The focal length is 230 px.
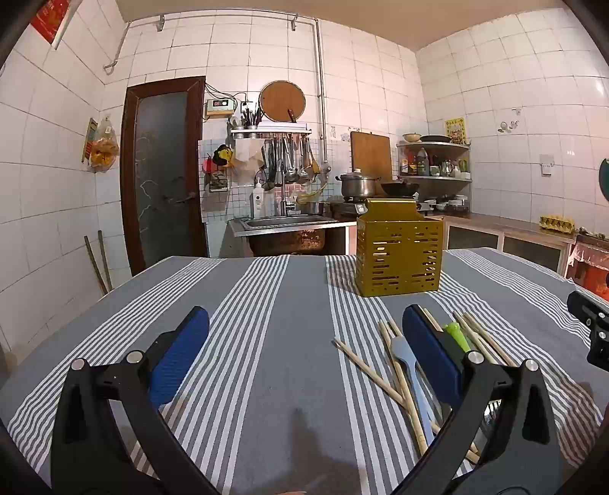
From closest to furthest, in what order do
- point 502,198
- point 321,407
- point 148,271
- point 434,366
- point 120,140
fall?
point 434,366 < point 321,407 < point 148,271 < point 120,140 < point 502,198

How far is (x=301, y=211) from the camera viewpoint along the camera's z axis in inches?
68.21

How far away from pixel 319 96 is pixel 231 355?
6.398 ft

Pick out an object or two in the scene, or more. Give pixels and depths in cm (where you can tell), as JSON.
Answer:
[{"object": "sink", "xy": [284, 223]}, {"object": "dark door", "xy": [164, 171], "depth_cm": 139.9}, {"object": "pale blue spoon", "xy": [409, 366], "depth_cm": 20.1}, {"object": "yellow slotted utensil holder", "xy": [400, 253], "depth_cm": 36.9}, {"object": "green-handled utensil", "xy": [457, 335]}]

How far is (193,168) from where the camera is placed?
57.44 inches

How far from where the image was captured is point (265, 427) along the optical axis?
147 mm

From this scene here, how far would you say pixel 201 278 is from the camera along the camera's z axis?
47.2 centimetres

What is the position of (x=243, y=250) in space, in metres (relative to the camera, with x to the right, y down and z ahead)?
(-0.309, 0.039, 1.176)

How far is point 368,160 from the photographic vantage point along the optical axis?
1.896 meters

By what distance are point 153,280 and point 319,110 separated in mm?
1751

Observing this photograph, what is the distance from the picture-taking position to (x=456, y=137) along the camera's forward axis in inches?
70.91

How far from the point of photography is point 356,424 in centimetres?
14.7

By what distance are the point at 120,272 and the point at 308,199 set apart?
156.0 centimetres

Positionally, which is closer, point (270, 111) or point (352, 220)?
point (352, 220)

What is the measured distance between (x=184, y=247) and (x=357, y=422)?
167.4 cm

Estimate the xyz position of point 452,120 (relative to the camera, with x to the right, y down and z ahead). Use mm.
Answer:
(1504, -1242, 1796)

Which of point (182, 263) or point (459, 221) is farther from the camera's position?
point (459, 221)

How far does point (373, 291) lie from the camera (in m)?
0.383
